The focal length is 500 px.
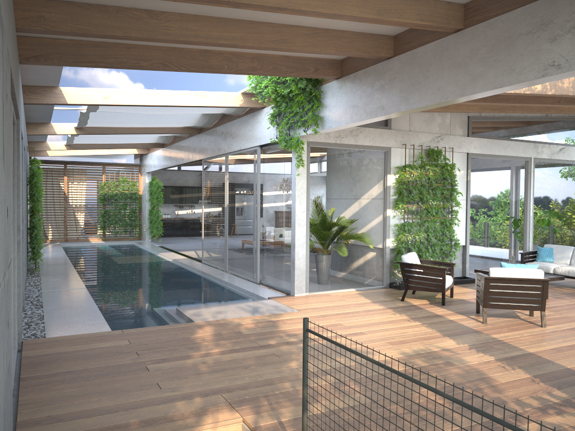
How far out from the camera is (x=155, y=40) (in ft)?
16.1

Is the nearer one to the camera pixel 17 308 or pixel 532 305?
pixel 17 308

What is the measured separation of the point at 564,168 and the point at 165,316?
975 centimetres

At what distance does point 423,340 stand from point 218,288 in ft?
15.8

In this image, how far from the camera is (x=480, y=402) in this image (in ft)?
13.3

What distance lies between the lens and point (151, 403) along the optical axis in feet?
13.0

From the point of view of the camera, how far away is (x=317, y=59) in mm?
7019

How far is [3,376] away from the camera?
2269 mm

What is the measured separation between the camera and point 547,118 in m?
11.4

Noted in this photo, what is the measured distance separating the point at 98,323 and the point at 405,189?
229 inches

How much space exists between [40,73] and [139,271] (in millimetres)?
5875

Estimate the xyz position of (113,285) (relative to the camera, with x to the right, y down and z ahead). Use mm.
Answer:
(-3452, 1395, 9859)

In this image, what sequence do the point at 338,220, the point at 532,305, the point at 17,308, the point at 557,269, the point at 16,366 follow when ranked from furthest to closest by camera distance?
the point at 557,269 > the point at 338,220 > the point at 532,305 > the point at 17,308 > the point at 16,366

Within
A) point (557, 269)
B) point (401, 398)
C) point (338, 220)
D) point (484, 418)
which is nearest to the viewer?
point (484, 418)

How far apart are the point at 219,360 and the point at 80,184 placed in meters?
16.4

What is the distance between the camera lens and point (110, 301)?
8378 millimetres

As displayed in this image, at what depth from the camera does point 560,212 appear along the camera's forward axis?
11705 millimetres

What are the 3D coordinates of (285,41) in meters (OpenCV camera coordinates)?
(-0.02, -1.92, 5.48)

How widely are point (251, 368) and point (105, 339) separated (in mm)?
1997

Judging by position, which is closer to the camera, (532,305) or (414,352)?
(414,352)

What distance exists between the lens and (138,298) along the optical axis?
8.59 meters

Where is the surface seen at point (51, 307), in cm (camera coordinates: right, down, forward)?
(-355, 138, 750)

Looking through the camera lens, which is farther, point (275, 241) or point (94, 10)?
point (275, 241)
